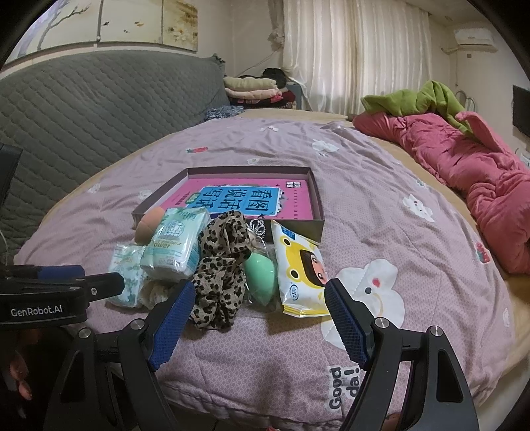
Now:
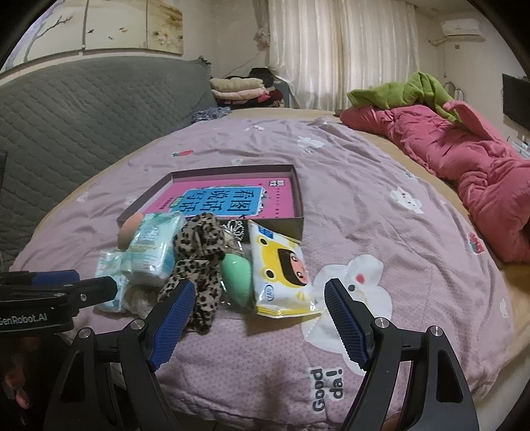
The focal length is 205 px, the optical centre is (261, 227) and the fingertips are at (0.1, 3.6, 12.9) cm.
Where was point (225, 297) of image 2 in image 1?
[247, 295]
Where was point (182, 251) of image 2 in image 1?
[208, 248]
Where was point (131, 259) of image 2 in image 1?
[153, 254]
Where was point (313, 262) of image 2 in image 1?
[331, 264]
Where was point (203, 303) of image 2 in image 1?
[228, 301]
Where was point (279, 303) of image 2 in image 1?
[302, 303]
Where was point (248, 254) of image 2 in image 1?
[271, 254]
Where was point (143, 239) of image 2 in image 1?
[167, 234]
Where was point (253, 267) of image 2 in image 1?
[278, 266]
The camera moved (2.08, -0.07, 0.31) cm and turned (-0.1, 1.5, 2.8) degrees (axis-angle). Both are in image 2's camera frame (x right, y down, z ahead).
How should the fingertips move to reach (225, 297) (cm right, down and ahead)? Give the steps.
Same point in image 1: (247, 295)
Lens distortion: too large to triangulate
Estimated depth ~ 20.2 cm
Right of the camera ~ -3.8 cm
Down from the camera ~ 7.3 cm
Offset = (right, down, depth) - fingertips = (-3.8, 7.3, 20.2) - (0.1, 3.6, 12.9) = (-3.9, 3.7, 7.3) cm
Between the fingers? no
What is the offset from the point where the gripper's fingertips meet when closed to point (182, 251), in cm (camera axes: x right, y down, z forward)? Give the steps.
Same point in image 1: (208, 248)
Lens distortion: too large to triangulate
Estimated depth ~ 17.6 cm
Right of the camera ~ -7.2 cm
Down from the camera ~ 2.2 cm
Offset = (right, down, depth) - fingertips = (-7.2, 2.2, 17.6) - (0.1, 3.6, 12.9) = (-7.3, -1.4, 4.7) cm
Between the fingers? no
